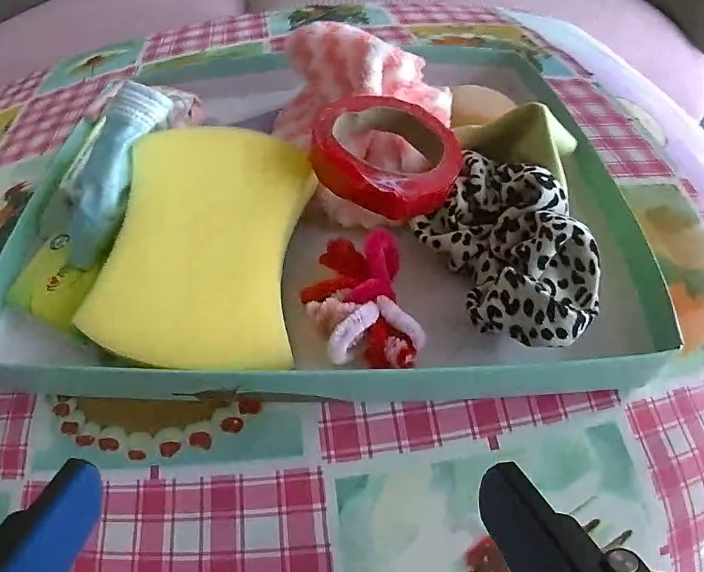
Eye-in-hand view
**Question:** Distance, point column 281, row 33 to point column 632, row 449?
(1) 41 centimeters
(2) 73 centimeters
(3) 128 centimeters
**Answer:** 1

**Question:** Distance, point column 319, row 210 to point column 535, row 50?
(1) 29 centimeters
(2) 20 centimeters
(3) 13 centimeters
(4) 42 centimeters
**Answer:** 1

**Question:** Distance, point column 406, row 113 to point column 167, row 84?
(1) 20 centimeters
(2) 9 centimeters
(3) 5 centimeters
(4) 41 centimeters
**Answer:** 1

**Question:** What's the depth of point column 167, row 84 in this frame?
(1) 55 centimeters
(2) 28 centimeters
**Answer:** 2

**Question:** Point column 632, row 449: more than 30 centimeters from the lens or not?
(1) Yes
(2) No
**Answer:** 2

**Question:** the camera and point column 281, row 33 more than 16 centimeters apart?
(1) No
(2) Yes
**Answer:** 2

